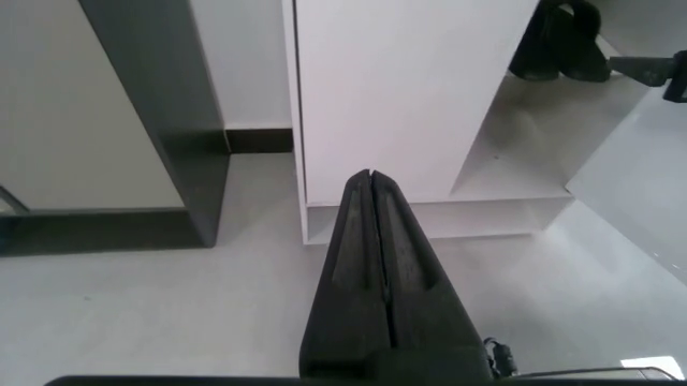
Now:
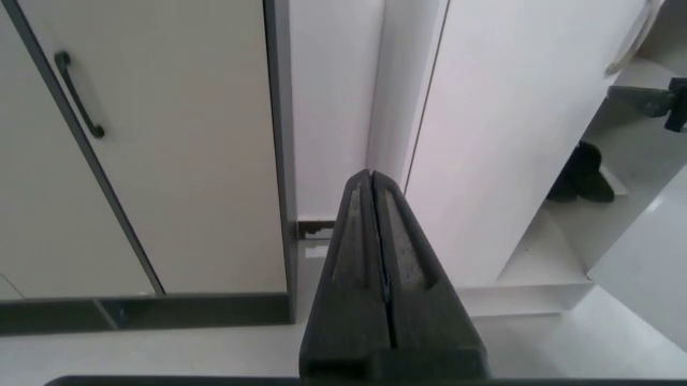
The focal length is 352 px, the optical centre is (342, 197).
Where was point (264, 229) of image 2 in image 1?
[114, 118]
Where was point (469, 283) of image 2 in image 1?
[418, 198]
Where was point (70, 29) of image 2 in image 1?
out of view
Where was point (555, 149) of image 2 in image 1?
out of view
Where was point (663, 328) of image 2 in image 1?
[651, 247]
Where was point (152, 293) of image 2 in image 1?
[10, 210]
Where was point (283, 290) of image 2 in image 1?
[180, 204]
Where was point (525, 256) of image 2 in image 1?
[492, 165]
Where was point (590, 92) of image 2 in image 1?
out of view
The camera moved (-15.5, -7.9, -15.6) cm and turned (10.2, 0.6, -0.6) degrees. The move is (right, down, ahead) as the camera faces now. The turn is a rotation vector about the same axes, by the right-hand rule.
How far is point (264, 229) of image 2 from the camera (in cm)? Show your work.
Same point in image 1: (114, 118)
Lens distortion: small
Corrected for the turn = (114, 118) rotated by (-10.2, -0.6, 0.6) degrees = (115, 179)
Shift in x = 115 - 264 = -149 px
Pixels from centre = 115 - 342 = -227 px
Depth = (focal length · move right - pixels from centre · move ahead) / shift = (352 · (-15.5) - (-227) · (-15.6)) / (-149) = (-5456 - 3541.2) / (-149) = -8997.2 / (-149) = 60.4 cm
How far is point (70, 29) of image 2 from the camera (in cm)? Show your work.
Same point in image 1: out of view, so can't triangulate
Estimated depth ≈ 39.5 cm
